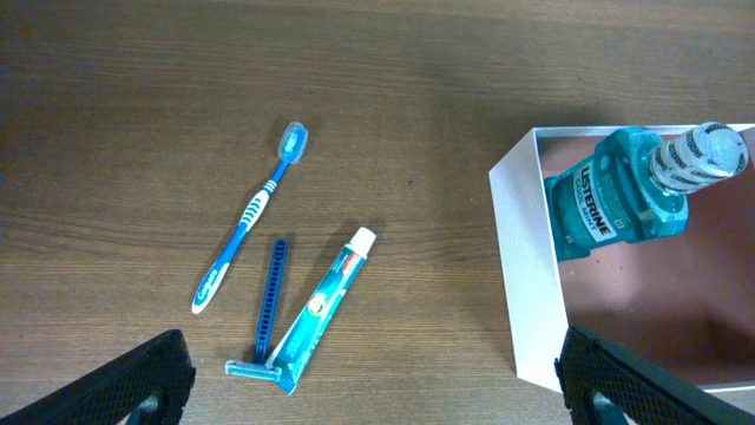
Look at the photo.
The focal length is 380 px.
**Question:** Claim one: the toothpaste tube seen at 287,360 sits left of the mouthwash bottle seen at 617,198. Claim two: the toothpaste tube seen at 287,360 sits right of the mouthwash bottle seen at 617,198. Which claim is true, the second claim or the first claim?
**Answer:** the first claim

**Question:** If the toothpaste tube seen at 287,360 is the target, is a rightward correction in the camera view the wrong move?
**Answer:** yes

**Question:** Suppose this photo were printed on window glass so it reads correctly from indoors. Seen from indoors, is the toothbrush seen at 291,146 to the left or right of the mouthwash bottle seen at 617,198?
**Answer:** left

